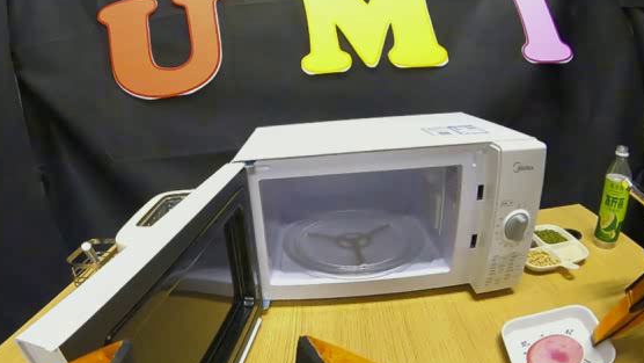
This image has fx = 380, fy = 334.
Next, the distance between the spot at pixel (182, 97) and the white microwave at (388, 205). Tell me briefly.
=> Straight line: 19.9 inches.
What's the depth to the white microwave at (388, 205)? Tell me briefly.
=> Somewhere near 26.4 inches.
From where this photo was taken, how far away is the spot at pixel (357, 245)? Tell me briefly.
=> I'd say 22.6 inches.
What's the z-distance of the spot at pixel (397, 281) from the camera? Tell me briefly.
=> 19.5 inches, roughly.
